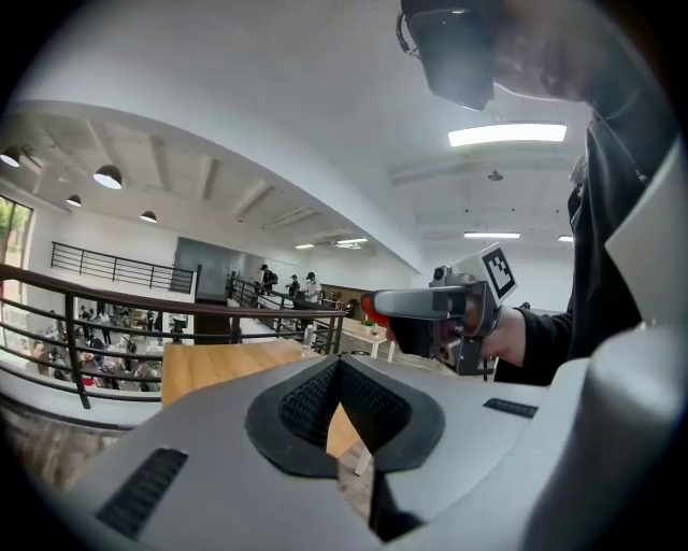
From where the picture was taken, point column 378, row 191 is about 213.0 centimetres away.
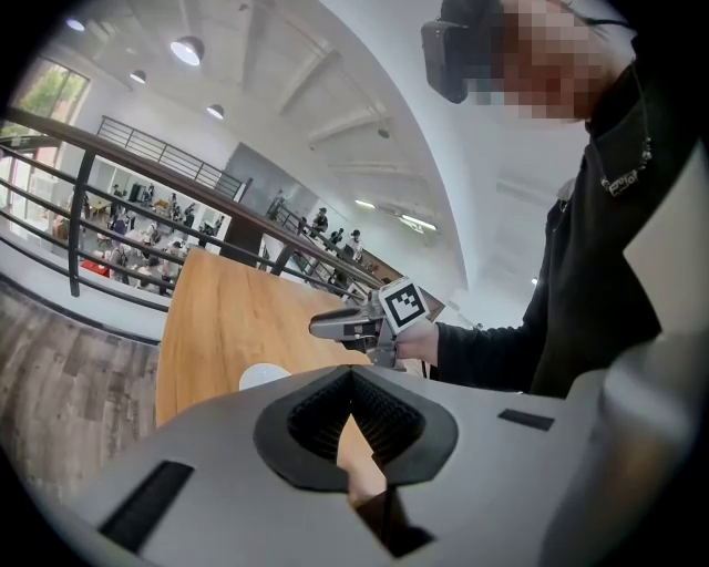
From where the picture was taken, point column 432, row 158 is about 97.9 centimetres away.
